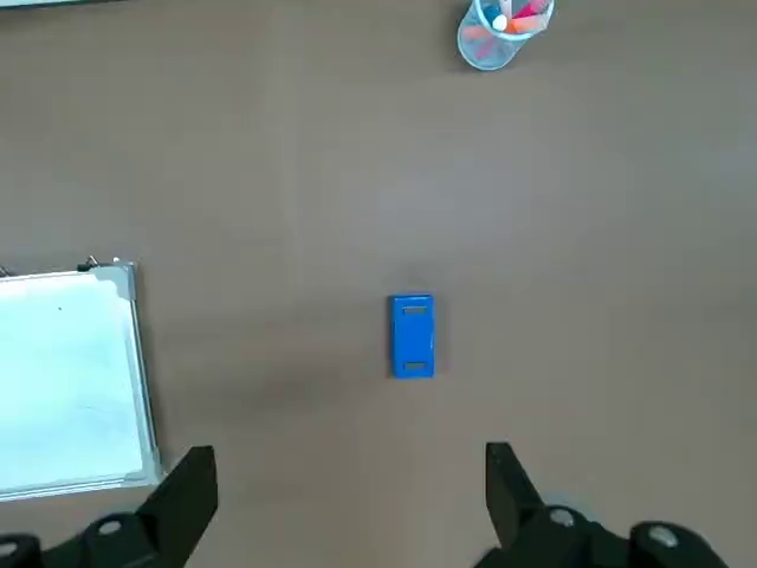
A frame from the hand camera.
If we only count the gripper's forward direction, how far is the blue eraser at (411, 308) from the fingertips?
I'd say 43.6 cm.
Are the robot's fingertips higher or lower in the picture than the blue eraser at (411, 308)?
In the picture, the robot's fingertips appear lower than the blue eraser at (411, 308).
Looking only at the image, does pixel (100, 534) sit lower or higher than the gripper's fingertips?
In the image, pixel (100, 534) appears lower than the gripper's fingertips.
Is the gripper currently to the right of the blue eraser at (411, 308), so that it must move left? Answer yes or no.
No.
